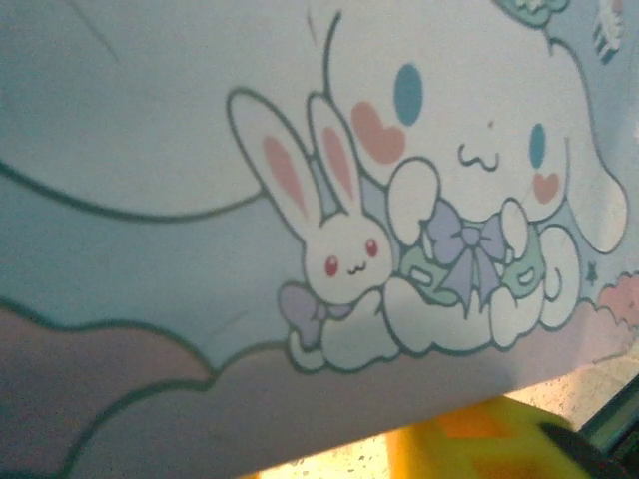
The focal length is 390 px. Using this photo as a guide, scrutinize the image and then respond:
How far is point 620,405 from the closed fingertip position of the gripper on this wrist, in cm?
34.8

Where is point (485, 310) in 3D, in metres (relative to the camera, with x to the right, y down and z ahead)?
(0.028, 0.012, 0.064)

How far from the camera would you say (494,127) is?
0.06m

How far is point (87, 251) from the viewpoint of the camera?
0.03 metres

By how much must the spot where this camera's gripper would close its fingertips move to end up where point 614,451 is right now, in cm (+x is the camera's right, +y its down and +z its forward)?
(23.7, 13.7, 21.8)

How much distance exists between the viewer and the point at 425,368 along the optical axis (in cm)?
5.7

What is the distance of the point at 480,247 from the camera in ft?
0.20

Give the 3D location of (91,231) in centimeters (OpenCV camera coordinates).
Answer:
(-2.0, -0.1, 3.4)

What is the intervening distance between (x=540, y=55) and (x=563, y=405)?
0.880 feet

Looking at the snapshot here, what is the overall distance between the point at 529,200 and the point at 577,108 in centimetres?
2.6

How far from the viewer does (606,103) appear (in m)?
0.09

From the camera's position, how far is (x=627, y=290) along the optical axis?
100mm

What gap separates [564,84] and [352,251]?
2.37 inches

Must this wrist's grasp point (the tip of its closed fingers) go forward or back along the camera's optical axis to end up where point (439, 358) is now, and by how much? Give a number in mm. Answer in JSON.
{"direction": "back", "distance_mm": 35}

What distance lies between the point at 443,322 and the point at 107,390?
1.76 inches

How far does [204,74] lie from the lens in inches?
1.50

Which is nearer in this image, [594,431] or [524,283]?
[524,283]

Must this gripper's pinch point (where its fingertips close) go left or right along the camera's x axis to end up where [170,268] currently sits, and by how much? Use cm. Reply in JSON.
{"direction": "left", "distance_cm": 1.6}

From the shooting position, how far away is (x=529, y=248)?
0.07 m

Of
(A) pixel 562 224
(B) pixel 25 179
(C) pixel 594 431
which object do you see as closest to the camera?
(B) pixel 25 179

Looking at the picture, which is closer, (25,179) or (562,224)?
(25,179)

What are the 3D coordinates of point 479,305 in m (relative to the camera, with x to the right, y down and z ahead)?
(0.026, 0.011, 0.063)

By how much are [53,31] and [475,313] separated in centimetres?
6.4

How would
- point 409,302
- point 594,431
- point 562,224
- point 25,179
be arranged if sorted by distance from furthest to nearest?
point 594,431 > point 562,224 > point 409,302 > point 25,179

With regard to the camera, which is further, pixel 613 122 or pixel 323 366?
pixel 613 122

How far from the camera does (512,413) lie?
2.57 inches
